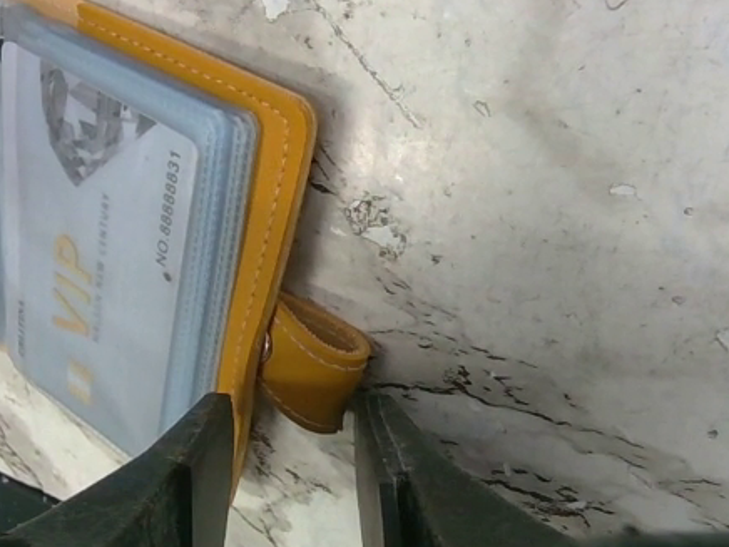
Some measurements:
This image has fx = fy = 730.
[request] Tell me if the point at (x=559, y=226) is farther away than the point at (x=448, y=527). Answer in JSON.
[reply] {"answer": true}
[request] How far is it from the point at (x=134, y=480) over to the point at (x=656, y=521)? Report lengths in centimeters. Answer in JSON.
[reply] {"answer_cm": 9.3}
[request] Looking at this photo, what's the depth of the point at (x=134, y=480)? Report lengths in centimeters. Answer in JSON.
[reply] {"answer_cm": 9.3}
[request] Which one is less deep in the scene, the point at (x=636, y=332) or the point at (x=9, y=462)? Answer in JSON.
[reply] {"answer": "point at (x=636, y=332)"}
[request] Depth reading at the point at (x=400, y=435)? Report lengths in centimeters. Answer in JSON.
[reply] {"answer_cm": 11.4}
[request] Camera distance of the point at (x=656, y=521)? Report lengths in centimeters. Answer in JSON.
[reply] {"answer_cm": 13.0}
